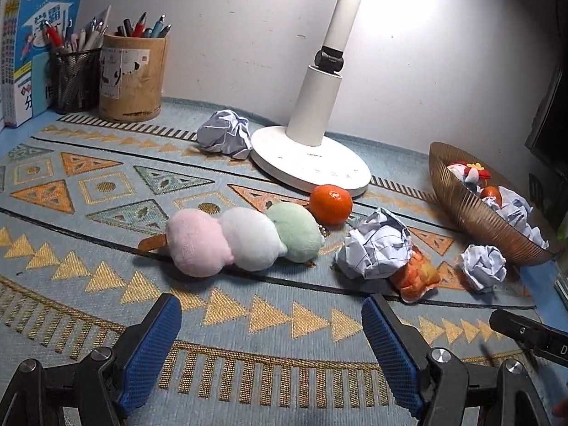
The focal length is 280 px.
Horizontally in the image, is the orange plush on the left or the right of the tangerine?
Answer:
right
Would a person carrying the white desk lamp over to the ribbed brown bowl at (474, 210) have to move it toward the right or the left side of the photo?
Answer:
right
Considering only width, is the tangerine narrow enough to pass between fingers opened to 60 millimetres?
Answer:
Yes
